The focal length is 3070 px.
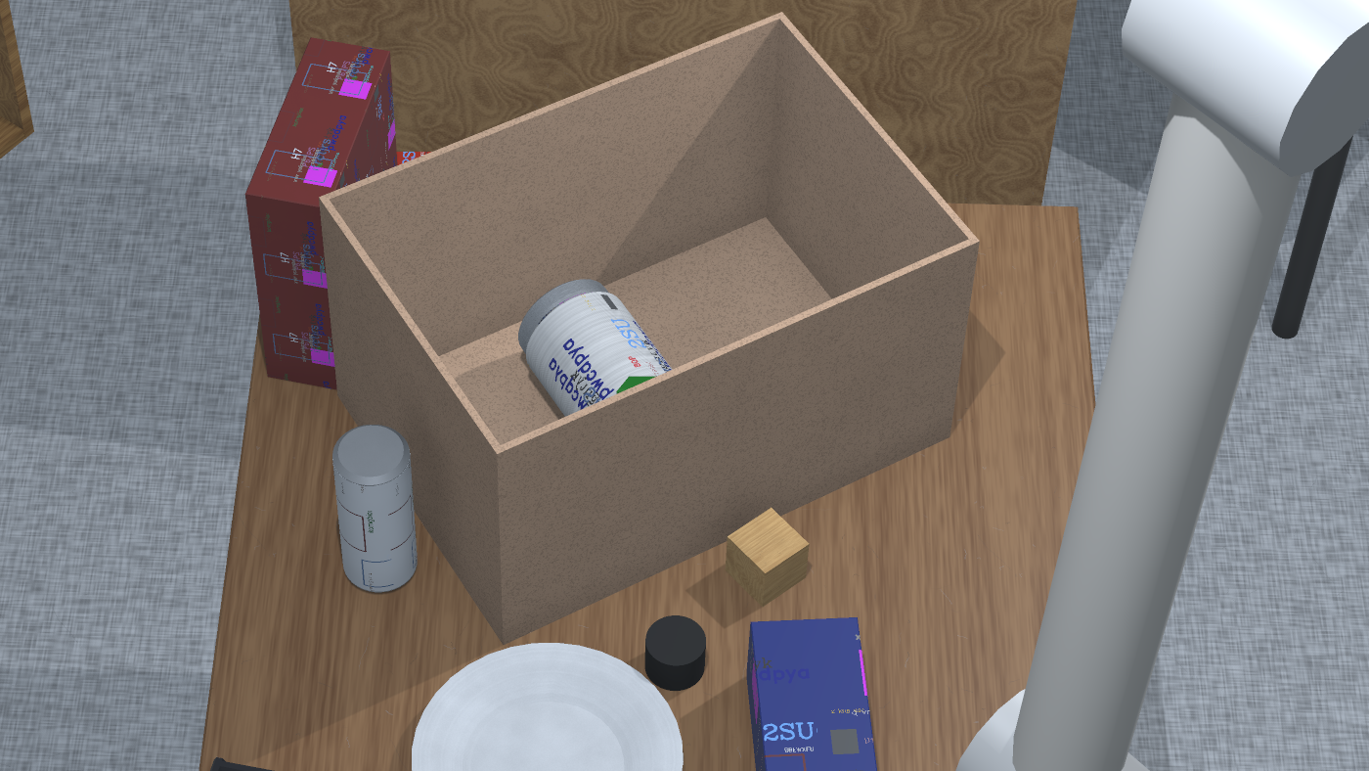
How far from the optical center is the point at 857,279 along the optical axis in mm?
2324

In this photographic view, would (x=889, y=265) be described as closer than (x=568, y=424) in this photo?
No

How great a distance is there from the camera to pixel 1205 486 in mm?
1651

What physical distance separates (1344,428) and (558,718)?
1297mm

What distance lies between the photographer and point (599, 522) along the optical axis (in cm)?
212.6

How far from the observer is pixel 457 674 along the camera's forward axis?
2.13m

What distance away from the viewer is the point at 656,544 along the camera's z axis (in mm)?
2186

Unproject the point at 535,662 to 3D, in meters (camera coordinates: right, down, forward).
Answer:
(-0.104, 0.194, 2.146)

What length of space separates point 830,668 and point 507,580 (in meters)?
0.23

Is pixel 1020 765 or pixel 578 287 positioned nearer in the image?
pixel 1020 765

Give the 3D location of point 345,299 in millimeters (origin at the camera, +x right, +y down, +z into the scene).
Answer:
(-241, -61, 2182)

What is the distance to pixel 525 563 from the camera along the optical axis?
6.927 feet

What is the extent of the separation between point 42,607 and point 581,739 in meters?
1.02

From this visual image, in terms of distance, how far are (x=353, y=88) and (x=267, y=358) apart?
0.22m

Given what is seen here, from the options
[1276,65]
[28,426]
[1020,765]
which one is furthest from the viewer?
[28,426]

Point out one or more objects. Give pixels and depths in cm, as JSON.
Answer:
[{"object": "box", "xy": [287, 185], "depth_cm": 216.6}, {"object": "can", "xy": [375, 507], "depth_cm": 211.4}]

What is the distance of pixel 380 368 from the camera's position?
7.122 feet

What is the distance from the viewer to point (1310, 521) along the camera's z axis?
308.2cm
